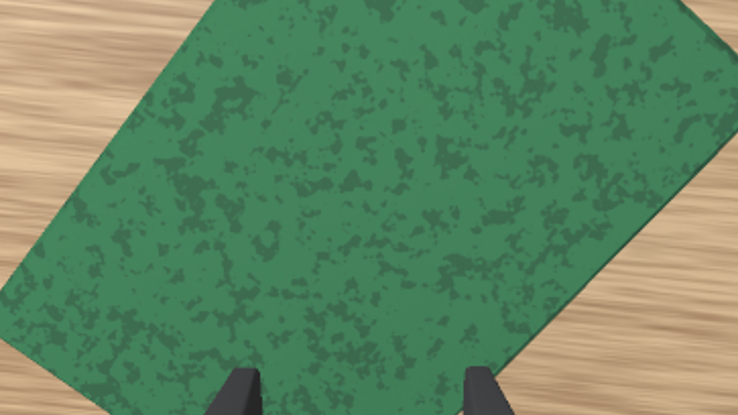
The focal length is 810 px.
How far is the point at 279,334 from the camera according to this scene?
0.414ft

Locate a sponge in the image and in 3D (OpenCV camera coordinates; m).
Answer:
[377, 171], at (0.001, -0.005, 0.118)

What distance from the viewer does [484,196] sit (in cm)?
11.8

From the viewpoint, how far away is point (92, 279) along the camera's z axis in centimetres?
12.5

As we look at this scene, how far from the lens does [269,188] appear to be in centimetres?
11.9

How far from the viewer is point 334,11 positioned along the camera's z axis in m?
0.111

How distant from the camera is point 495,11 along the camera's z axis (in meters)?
0.110

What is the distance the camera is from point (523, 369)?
0.160 metres

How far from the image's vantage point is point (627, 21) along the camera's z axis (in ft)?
0.358
